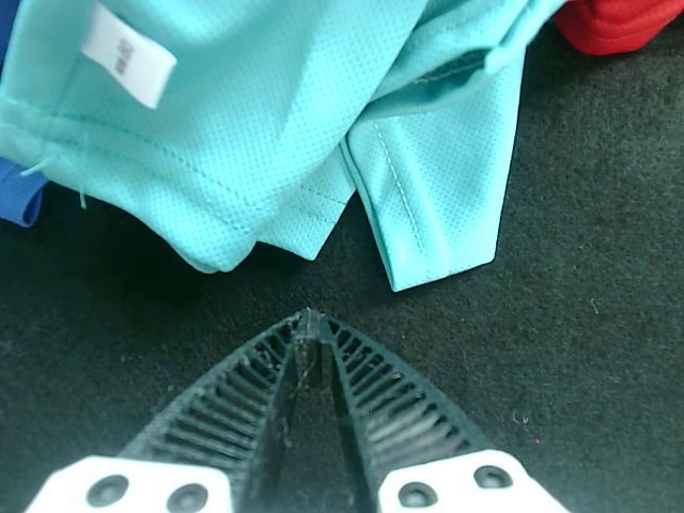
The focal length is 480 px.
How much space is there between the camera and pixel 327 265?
160 millimetres

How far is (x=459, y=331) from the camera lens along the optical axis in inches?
6.01

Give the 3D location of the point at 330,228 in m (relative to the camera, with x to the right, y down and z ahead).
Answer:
(-0.002, -0.007, 0.159)

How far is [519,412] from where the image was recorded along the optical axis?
14.7cm

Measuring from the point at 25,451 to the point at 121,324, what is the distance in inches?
1.99

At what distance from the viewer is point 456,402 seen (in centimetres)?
15.0

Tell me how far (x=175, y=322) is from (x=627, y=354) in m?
0.14

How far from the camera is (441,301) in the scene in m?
0.15

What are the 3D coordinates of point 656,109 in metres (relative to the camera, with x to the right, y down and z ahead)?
(0.105, -0.046, 0.159)

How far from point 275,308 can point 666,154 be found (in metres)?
0.14

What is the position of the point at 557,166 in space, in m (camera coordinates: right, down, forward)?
(0.072, -0.027, 0.159)

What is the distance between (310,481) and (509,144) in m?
0.12

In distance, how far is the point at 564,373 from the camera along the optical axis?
148 millimetres

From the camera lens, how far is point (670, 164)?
0.512 ft

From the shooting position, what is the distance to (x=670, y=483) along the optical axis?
0.14m

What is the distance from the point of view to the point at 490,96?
6.09 inches

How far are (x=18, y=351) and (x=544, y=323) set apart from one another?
17.3 centimetres

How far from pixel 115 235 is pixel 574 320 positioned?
0.15 meters
